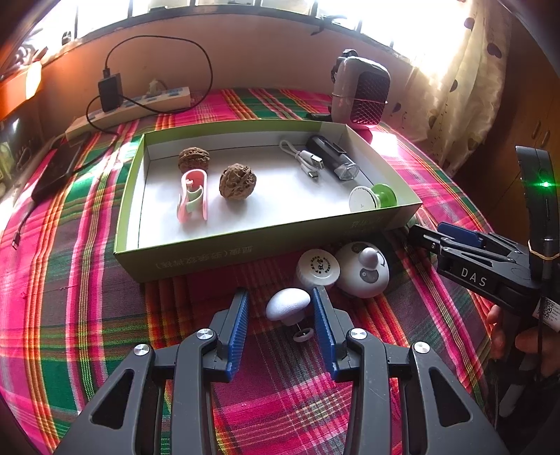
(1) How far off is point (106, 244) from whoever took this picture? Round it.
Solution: 5 inches
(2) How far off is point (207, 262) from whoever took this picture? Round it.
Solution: 5 inches
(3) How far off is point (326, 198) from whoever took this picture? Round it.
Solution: 8 inches
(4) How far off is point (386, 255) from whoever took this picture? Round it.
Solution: 7 inches
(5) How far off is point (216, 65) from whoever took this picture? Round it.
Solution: 14 inches
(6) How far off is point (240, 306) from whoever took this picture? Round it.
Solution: 4 inches
